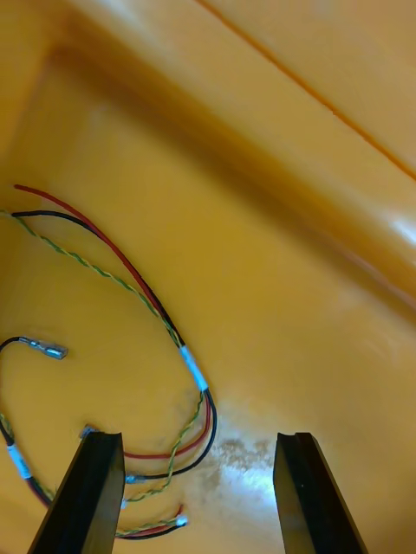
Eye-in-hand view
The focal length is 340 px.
Input: How long would a straight line from pixel (x=14, y=51) to pixel (x=107, y=351) be (mm)? Answer in a sentence.
Output: The distance of pixel (x=14, y=51) from pixel (x=107, y=351) is about 124 millimeters.
Input: Looking at this photo, is pixel (x=244, y=441) or pixel (x=101, y=128) farther from where the picture was taken? Answer in a sentence.
Output: Depth comparison of pixel (x=244, y=441) and pixel (x=101, y=128): the farther is pixel (x=244, y=441).
Input: Estimate the camera's range to pixel (x=107, y=351). Use mm. Answer in a sentence.
Output: The range from the camera to pixel (x=107, y=351) is 163 millimeters.
Input: what is distance of pixel (x=325, y=246) to the camera
Use mm. Answer in a sentence.
Output: Relative to the camera, pixel (x=325, y=246) sits at a depth of 144 millimeters.
Input: Work out which of pixel (x=14, y=51) and pixel (x=175, y=3) is closer to the camera. Answer in a sentence.
Output: Measured from the camera, the closer of pixel (x=14, y=51) and pixel (x=175, y=3) is pixel (x=175, y=3).
Input: Estimate the distance between the camera and pixel (x=208, y=437). Use mm. Answer in a sentence.
Output: The depth of pixel (x=208, y=437) is 176 millimeters.
